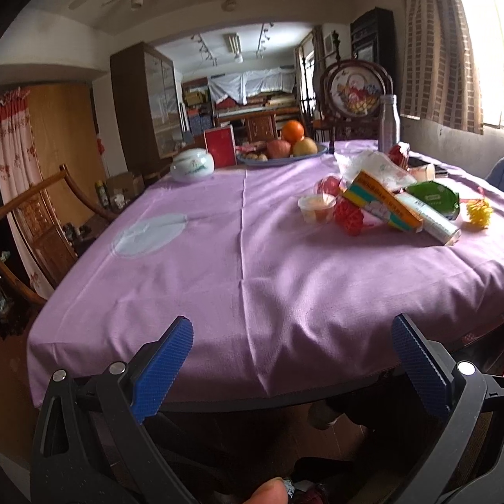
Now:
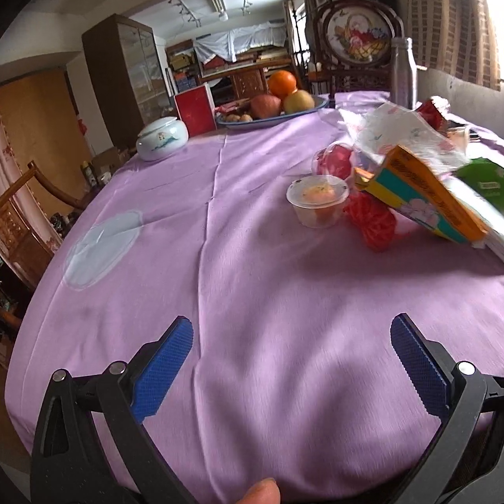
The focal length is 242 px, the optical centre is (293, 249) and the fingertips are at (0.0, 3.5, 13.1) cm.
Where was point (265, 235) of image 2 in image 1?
[283, 227]
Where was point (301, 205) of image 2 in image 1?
[306, 207]
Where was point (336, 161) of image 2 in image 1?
[329, 186]
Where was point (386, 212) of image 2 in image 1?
[357, 210]
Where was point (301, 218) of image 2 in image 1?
[306, 219]
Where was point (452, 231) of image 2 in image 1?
[400, 221]
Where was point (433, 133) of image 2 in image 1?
[394, 167]
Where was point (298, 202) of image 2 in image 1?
[304, 206]
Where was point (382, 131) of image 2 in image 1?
[359, 168]
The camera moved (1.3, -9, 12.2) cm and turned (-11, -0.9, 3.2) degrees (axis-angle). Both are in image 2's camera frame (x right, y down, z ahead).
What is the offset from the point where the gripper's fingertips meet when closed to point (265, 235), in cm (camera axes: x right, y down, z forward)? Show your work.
In image 1: (283, 227)
Lens distortion: small
With the camera's turn undone = (283, 227) rotated by (11, 0.9, -3.2) degrees = (284, 179)
Parallax in y = 179 - 235 = -56 px
Pixels from centre = 179 - 249 = -70 px
Depth = (focal length * move down - pixels from centre * move ahead) / parallax = (242 * (-9) - (-70) * 12.2) / (-56) = (-2178 - (-854)) / (-56) = -1324 / (-56) = 23.6 cm
Right of the camera = (x - centre x) * depth / focal length = (265 - 293) * 23.6 / 242 = -2.7 cm
Down from the camera = (y - centre y) * depth / focal length = (235 - 249) * 23.6 / 242 = -1.4 cm
Offset = (right, down, depth) - fingertips = (-2.7, -1.4, 23.6) - (0.0, 3.5, 13.1) = (-2.7, -4.9, 10.5) cm
Between the fingers? no
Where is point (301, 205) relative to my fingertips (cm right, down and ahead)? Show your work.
In image 1: (306, 207)
Lens distortion: small
With the camera's turn undone = (306, 207) rotated by (11, 0.9, -3.2) degrees = (307, 156)
Parallax in y = 156 - 205 = -49 px
Pixels from centre = 156 - 249 = -93 px
Depth = (focal length * move down - pixels from centre * move ahead) / parallax = (242 * (-9) - (-93) * 12.2) / (-49) = (-2178 - (-1134.6)) / (-49) = -1043.4 / (-49) = 21.3 cm
Right of the camera = (x - centre x) * depth / focal length = (301 - 293) * 21.3 / 242 = 0.7 cm
Down from the camera = (y - centre y) * depth / focal length = (205 - 249) * 21.3 / 242 = -3.9 cm
Offset = (right, down, depth) - fingertips = (0.7, -3.9, 21.3) - (0.0, 3.5, 13.1) = (0.7, -7.4, 8.2) cm
Between the fingers? no
